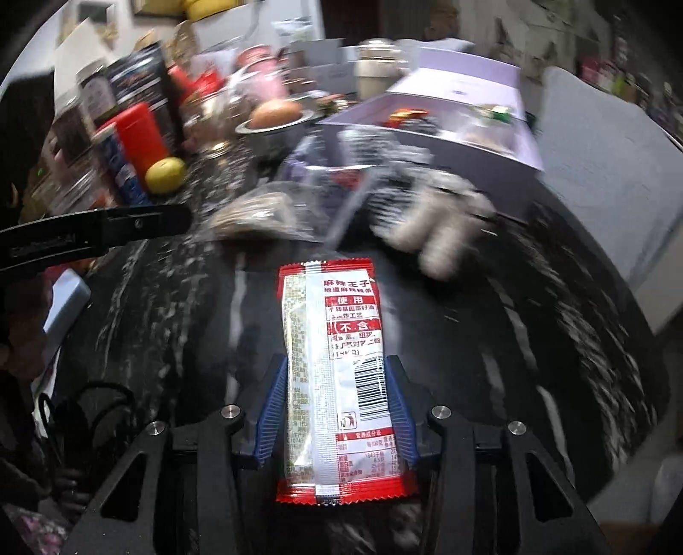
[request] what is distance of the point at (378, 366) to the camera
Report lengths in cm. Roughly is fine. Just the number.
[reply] 11
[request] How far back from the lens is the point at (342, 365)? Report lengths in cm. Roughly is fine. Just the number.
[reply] 12
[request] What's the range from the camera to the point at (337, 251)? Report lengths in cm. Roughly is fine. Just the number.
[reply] 19
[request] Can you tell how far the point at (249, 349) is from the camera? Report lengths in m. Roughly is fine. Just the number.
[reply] 0.15
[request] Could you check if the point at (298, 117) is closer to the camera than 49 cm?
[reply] yes
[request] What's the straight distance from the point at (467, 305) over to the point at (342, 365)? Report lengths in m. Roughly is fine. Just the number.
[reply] 0.09
